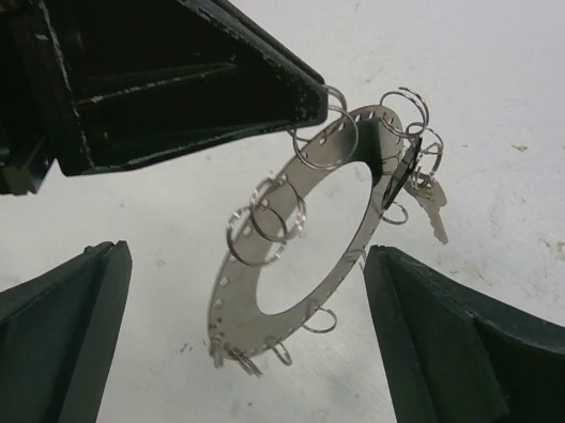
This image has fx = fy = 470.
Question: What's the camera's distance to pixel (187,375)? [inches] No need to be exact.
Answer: 14 inches

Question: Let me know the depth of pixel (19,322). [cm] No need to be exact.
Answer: 8 centimetres

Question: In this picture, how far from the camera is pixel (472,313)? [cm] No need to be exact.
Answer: 9 centimetres

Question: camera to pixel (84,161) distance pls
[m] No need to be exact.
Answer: 0.13 metres

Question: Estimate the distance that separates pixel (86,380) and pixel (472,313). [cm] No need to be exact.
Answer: 9 centimetres

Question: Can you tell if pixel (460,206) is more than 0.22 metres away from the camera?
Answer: yes

